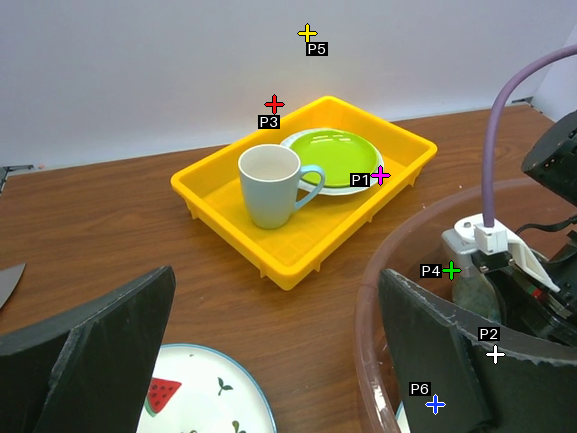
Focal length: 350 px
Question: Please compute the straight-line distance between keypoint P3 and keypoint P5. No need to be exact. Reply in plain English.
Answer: The estimated distance from keypoint P5 to keypoint P3 is 5in.

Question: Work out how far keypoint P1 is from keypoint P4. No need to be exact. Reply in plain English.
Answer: In the real scene, keypoint P1 and keypoint P4 are separated by 8in, point to point.

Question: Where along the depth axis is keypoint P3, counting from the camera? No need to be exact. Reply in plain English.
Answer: From the look of it, keypoint P3 is 27in from the camera.

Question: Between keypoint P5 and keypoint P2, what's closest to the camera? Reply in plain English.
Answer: Between keypoint P5 and keypoint P2, the one more in the foreground is keypoint P2.

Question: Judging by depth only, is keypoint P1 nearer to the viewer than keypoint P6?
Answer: no

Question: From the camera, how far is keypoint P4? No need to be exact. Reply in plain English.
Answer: The camera is separated from keypoint P4 by 18in.

